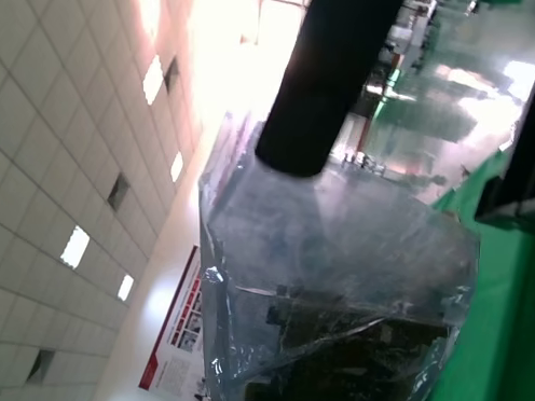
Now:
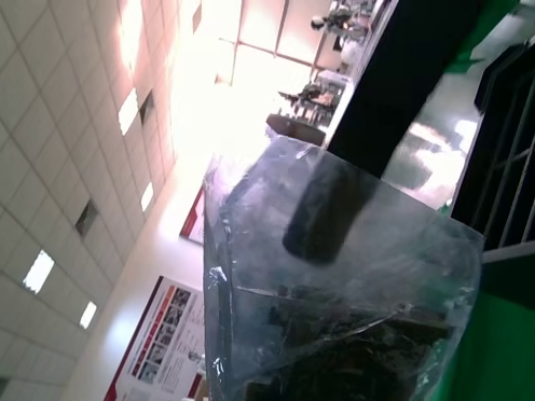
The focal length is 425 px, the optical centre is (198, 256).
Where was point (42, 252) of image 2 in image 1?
[77, 228]
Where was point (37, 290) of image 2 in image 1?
[75, 265]
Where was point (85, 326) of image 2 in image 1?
[123, 298]
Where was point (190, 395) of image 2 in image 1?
hidden
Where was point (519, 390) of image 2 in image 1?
out of view
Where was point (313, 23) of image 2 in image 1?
out of view
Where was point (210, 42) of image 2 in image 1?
[233, 0]
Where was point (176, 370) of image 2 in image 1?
hidden
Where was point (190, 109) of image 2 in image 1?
[215, 73]
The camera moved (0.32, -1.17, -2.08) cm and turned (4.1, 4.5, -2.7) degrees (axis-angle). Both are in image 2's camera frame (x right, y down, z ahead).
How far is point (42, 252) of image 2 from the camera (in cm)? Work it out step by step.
Match in image 1: (77, 228)
Lens distortion: small
Without the rotation = (77, 228) rotated by (-4.1, -4.5, 2.7) degrees = (41, 252)
Shift in x = 41 - 42 = -1 px, too small to triangulate
Depth by eye ≈ 560.7 cm
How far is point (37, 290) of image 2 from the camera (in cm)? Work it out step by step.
Match in image 1: (75, 265)
Lens distortion: small
Without the rotation = (75, 265) rotated by (-4.1, -4.5, 2.7) degrees = (36, 289)
Shift in x = 36 - 37 = -1 px, too small to triangulate
Depth by eye ≈ 582.0 cm
